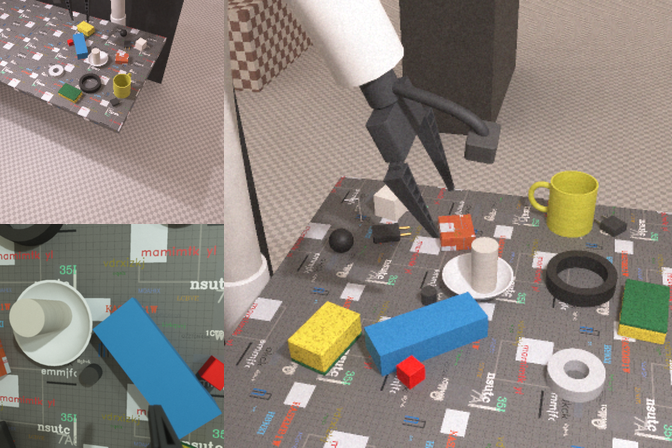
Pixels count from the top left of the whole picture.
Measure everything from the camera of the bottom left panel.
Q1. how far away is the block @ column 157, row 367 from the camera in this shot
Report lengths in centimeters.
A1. 26.7 centimetres

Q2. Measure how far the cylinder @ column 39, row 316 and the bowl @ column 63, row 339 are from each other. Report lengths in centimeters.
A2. 8.3 centimetres

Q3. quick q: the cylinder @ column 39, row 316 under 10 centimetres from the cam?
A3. nope

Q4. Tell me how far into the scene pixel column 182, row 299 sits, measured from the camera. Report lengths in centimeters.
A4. 29.0 centimetres

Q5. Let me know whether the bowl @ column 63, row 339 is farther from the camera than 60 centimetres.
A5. nope

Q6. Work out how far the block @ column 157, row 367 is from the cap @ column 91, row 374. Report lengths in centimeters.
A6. 8.2 centimetres

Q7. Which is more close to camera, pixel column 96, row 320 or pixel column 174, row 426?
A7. pixel column 174, row 426

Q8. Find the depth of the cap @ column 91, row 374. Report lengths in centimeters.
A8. 30.1 centimetres

